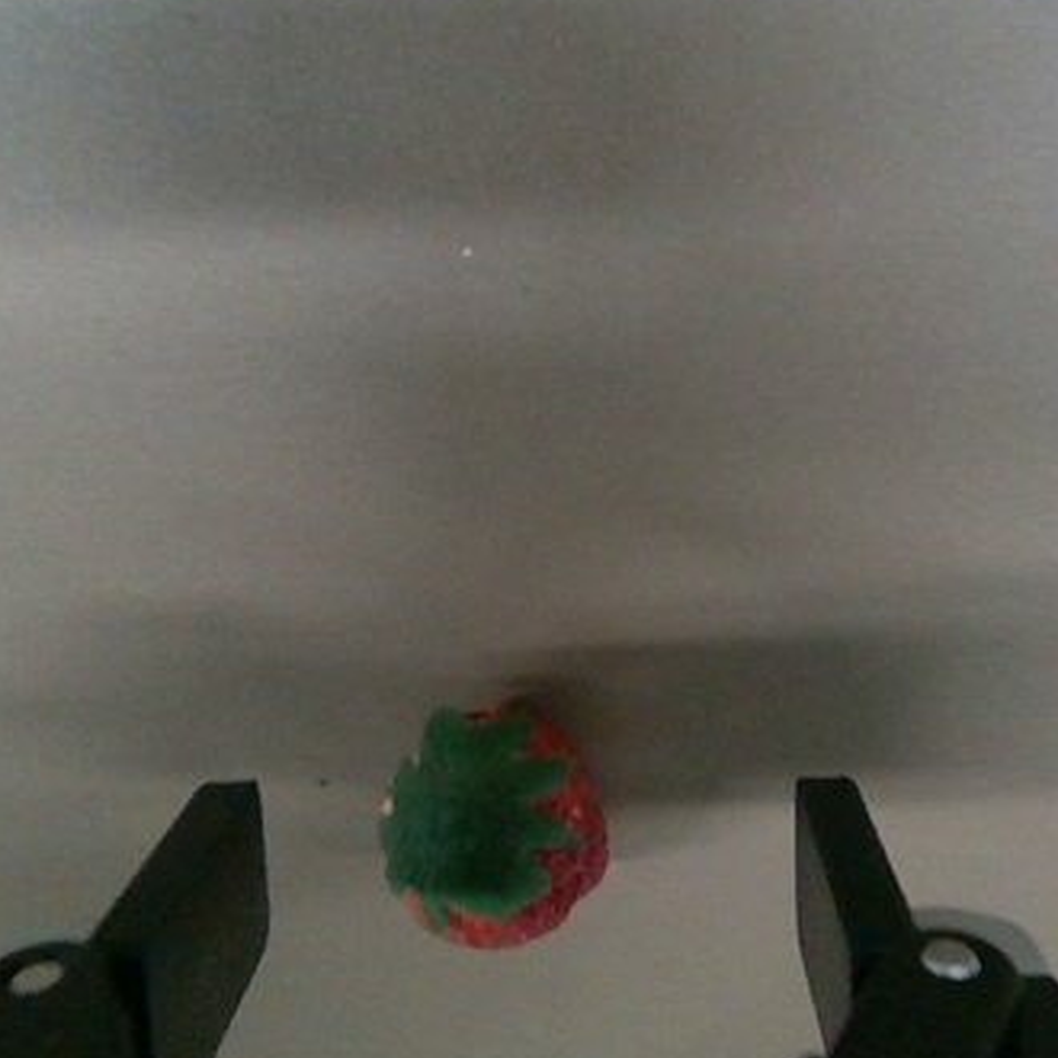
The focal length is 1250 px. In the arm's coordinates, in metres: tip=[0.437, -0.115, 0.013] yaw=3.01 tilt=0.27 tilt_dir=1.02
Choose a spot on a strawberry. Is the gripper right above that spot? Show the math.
Strawberry: at (492, 819)
Where the gripper would land: (541, 764)
Offset right in the picture ≈ -0.005 m
Offset up in the picture ≈ -0.005 m
Picture right, in the arm's axes = (cos(yaw), sin(yaw)) = (cos(3.01), sin(3.01)) = (-0.991, 0.131)
Picture up, in the arm's axes = (-sin(yaw), cos(yaw)) = (-0.131, -0.991)
Move = offset right · picture right + offset up · picture up = -0.005 · (-0.991, 0.131) + (-0.005) · (-0.131, -0.991) = (0.006, 0.004) m
Target = tip + move = (0.437, -0.115) + (0.006, 0.004) = (0.443, -0.111) m
Distance to move = √(0.006² + 0.004²) = 0.007 m
Lined up (within 0.02 m)? 0.007 < 0.02, so yes
